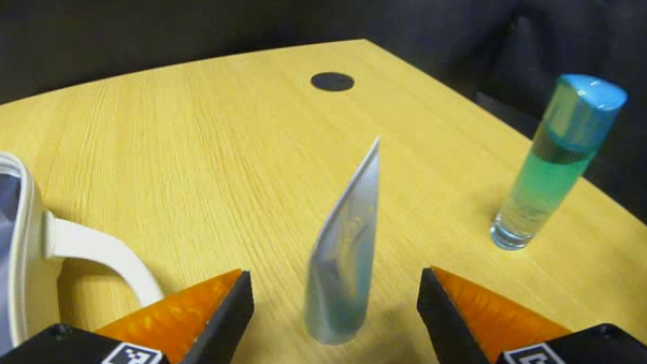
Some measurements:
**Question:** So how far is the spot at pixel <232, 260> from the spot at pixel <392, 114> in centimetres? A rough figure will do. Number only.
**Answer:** 22

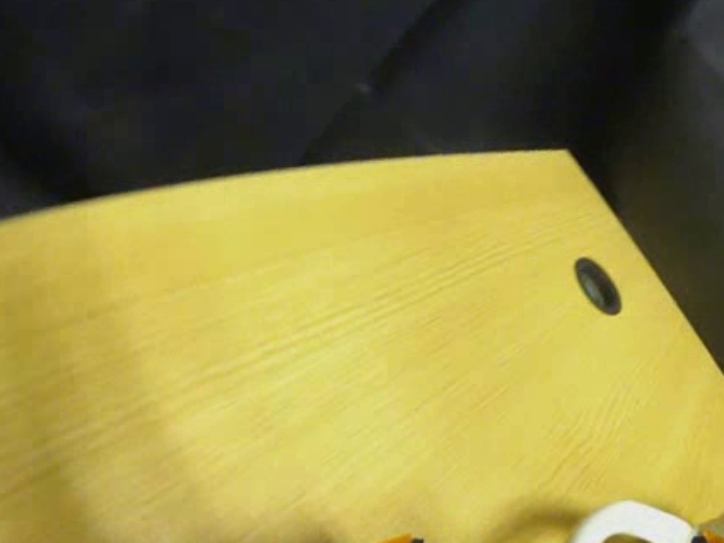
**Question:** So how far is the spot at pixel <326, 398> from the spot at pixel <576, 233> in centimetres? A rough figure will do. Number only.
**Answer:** 29

